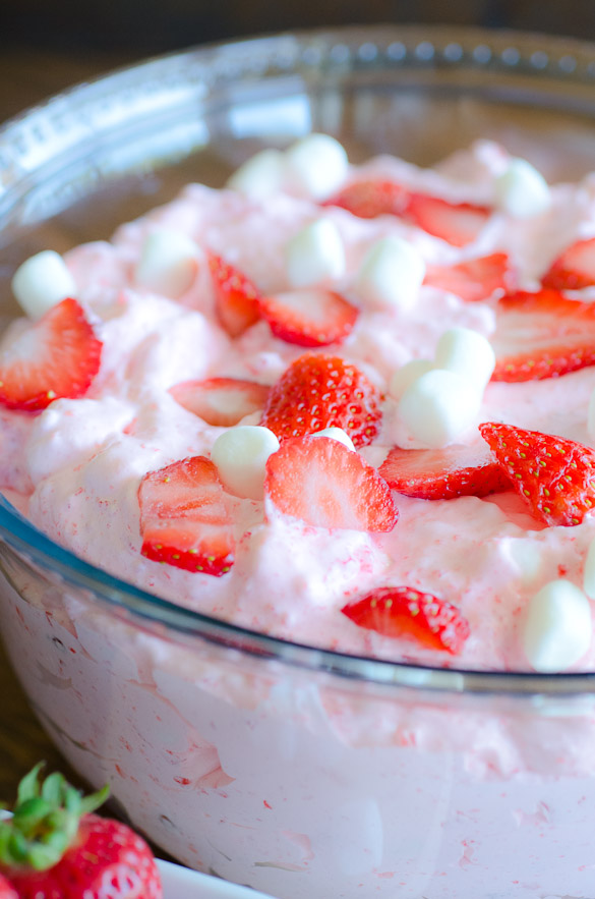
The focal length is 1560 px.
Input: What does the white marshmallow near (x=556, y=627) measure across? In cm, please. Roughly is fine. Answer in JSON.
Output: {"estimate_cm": 1}
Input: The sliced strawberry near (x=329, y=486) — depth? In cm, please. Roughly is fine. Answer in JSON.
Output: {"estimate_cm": 28}
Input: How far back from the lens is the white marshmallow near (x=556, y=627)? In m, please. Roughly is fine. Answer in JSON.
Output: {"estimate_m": 0.25}
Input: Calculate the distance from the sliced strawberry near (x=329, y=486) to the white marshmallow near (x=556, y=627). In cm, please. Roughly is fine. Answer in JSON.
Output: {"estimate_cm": 5}
